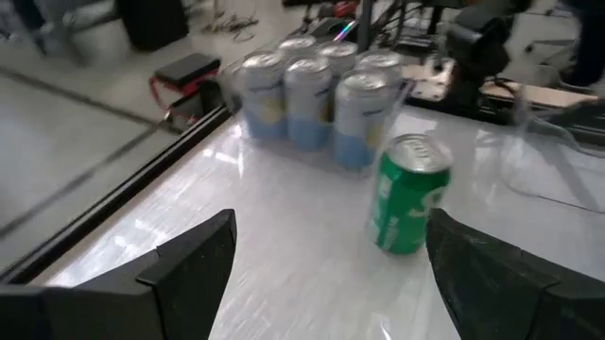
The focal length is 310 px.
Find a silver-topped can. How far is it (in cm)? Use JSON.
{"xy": [261, 70], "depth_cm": 41.1}
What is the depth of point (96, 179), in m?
1.726
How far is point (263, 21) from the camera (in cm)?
364.7
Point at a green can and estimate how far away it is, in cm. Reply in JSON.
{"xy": [414, 173], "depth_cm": 25.9}
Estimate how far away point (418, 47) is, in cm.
257.3
